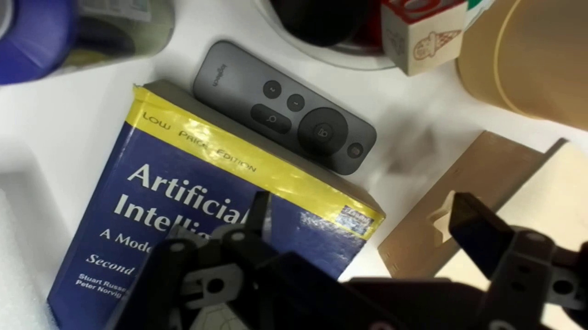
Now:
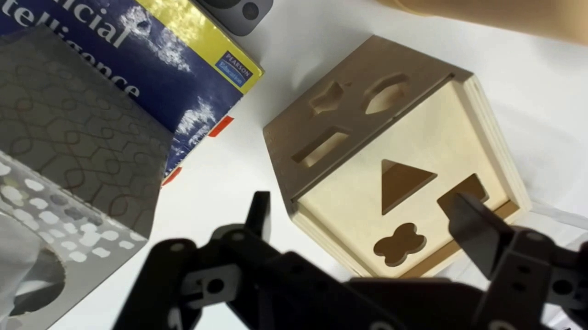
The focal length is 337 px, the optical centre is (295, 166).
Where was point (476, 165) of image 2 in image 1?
out of view
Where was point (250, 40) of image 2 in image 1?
[356, 173]
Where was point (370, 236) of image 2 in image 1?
out of view
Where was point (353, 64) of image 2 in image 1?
[475, 175]
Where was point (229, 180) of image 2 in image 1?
hidden
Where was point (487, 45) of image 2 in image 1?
out of view
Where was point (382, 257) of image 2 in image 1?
out of view
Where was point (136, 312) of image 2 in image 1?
on the gripper
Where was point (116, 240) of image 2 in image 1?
out of view
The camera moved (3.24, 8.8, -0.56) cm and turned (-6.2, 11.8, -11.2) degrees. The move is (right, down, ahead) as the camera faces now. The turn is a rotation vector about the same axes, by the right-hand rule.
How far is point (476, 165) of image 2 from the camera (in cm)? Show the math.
Match in image 1: out of view, so can't triangulate
Depth by eye ≈ 22.8 cm
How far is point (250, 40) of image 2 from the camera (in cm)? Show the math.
Match in image 1: (356, 173)
Lens distortion: small
Without the rotation = (356, 173) rotated by (6.2, -11.8, 11.2) degrees = (287, 142)
Shift in y = 142 - 40 = 102 px
Pixels from centre = 142 - 166 = -24 px
Depth = (focal length × move down - pixels from centre × move ahead) / shift = (337 × 8.8 - (-24) × (-0.56)) / 102 = (2965.6 - 13.44) / 102 = 2952.16 / 102 = 28.9 cm
